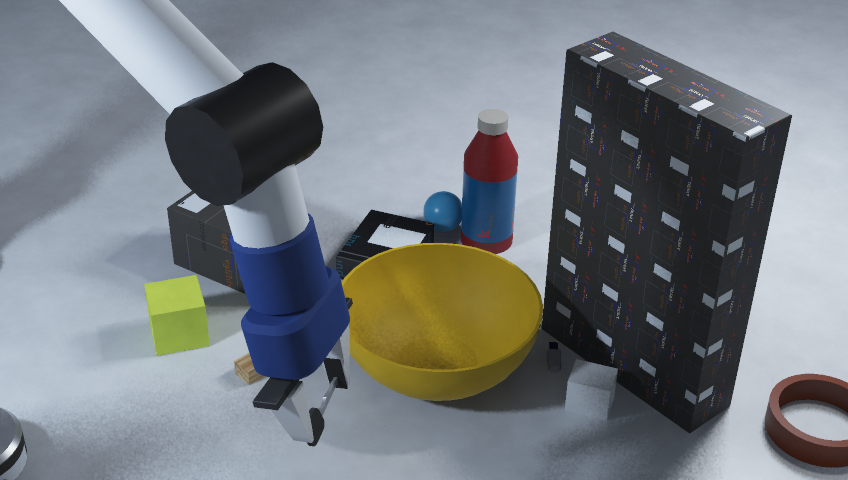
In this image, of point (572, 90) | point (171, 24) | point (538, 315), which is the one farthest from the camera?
point (538, 315)

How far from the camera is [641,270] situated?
3.382 feet

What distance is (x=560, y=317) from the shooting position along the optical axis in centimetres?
114.3

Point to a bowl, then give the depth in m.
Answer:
(441, 319), 1.168 m

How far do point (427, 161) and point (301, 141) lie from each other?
0.656 metres

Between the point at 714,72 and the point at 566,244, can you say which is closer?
the point at 566,244

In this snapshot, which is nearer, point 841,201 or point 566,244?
point 566,244

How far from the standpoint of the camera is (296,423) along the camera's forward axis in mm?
852

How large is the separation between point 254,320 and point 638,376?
1.338ft

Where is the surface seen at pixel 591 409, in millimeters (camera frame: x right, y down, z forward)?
(146, 148, 1071)

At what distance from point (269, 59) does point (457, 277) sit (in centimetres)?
58.4

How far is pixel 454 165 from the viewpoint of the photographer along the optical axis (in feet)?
4.644

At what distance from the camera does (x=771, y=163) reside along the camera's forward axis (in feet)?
3.060

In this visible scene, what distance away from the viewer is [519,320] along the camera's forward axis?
44.36 inches

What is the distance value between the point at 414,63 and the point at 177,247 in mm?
516

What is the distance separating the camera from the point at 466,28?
171.3 centimetres

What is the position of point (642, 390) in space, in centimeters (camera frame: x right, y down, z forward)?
(19.4, 13.3, 108.8)

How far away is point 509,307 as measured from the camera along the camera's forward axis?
114.2 cm

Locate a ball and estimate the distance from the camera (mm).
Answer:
[443,211], 1277 mm
